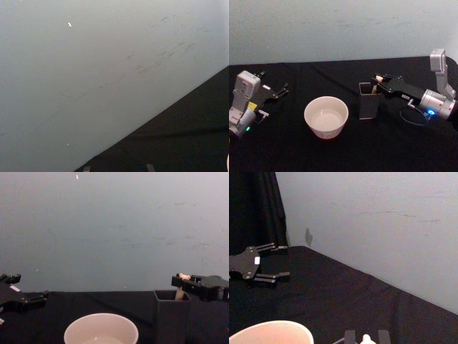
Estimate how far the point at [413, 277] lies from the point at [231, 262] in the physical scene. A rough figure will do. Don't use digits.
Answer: Three hundred sixty-nine millimetres.
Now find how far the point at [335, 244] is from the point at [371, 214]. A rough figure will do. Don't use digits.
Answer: Two hundred twenty-two millimetres.
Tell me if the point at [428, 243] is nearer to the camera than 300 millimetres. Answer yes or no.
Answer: No.
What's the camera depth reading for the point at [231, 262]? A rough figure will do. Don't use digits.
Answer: Four hundred eighteen millimetres.
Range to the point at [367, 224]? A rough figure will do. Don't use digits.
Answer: Five hundred ninety millimetres.
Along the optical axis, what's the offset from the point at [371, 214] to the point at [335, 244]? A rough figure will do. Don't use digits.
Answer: One hundred ninety millimetres.
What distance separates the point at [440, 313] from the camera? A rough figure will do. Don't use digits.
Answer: Four hundred twenty-six millimetres.
